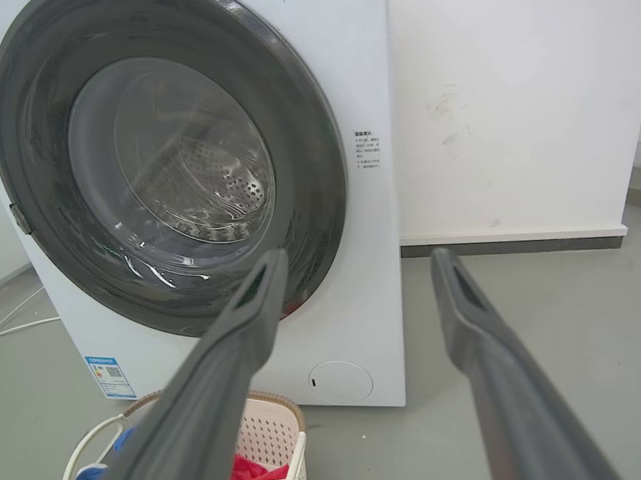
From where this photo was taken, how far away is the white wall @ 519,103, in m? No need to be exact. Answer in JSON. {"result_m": 0.92}
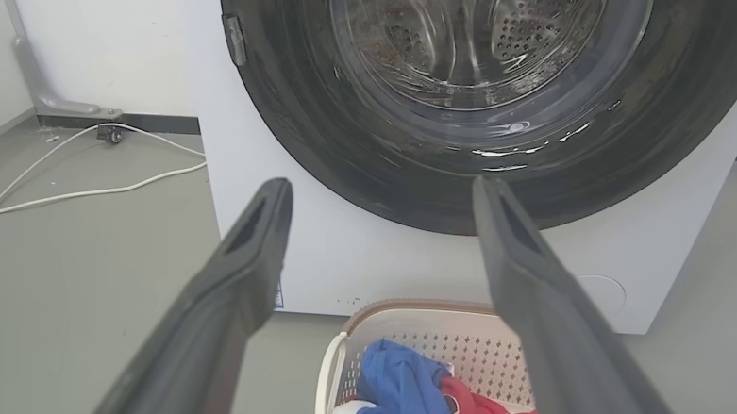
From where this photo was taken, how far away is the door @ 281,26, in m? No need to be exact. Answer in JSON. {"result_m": 0.43}
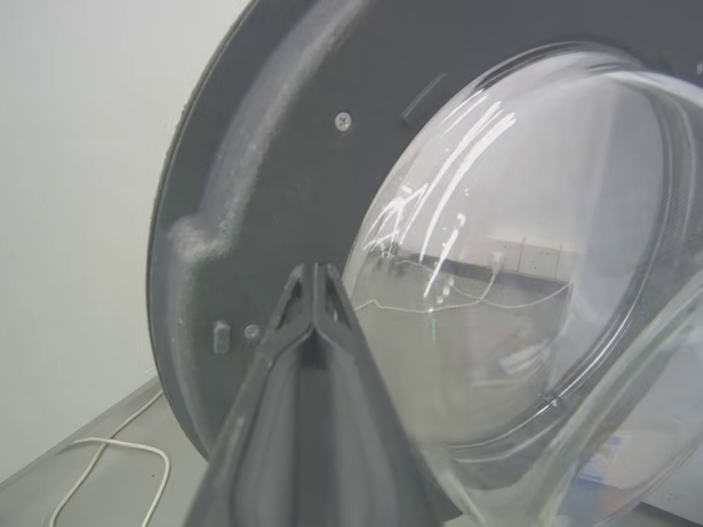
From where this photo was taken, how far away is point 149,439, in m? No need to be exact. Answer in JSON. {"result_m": 0.72}
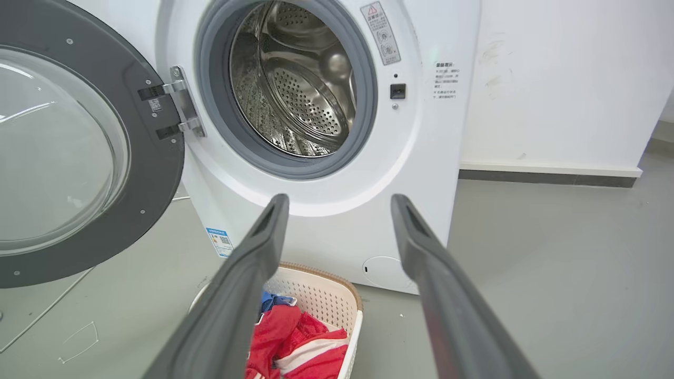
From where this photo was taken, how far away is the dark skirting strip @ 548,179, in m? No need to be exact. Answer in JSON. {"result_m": 0.94}
